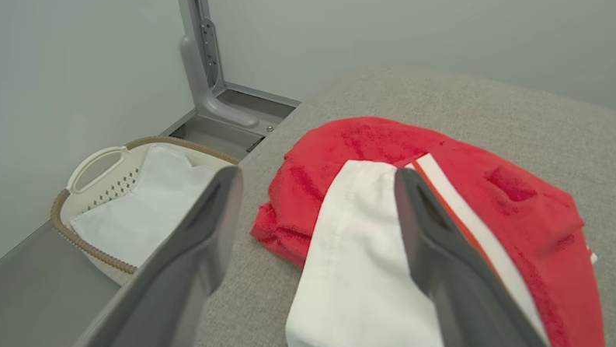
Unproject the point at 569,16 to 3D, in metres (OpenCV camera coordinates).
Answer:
(0.397, -0.237, 0.557)

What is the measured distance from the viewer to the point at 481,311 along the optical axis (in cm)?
6.8

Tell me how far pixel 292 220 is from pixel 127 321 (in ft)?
0.538

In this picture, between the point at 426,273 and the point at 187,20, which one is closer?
the point at 426,273

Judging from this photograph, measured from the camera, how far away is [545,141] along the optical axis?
0.321 metres

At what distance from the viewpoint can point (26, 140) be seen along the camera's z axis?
1.791 feet

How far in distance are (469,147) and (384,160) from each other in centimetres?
6.4

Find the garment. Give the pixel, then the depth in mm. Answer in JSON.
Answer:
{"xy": [374, 270], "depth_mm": 197}

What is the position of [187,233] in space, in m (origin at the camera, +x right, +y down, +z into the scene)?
(-0.025, 0.012, 0.080)

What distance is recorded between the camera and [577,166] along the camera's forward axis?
29.6 centimetres

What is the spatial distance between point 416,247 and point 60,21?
640 mm

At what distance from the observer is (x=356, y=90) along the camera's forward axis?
424mm

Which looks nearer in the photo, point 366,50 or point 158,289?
point 158,289

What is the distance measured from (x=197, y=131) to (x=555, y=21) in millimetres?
739

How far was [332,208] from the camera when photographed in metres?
0.220

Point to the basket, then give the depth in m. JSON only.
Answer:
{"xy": [96, 190], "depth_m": 0.630}

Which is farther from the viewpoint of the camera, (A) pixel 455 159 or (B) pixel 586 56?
(B) pixel 586 56

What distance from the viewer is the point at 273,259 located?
24.6cm

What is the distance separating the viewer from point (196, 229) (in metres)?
0.081
